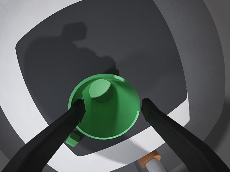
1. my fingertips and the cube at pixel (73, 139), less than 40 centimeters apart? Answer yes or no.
yes
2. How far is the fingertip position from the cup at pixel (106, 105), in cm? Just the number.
8.2
